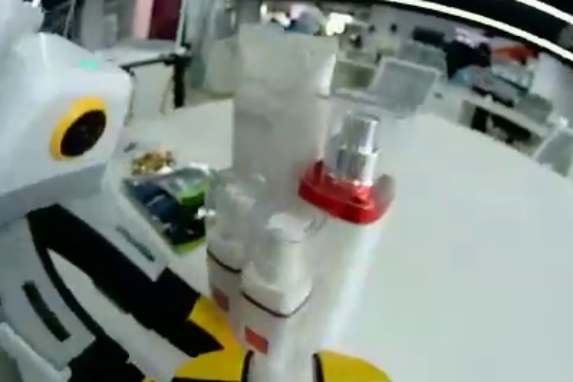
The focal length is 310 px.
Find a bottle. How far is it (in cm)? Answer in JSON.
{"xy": [275, 276], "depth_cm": 12.5}
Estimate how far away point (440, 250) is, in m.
0.309
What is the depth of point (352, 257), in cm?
13.1
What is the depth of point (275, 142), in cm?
14.3
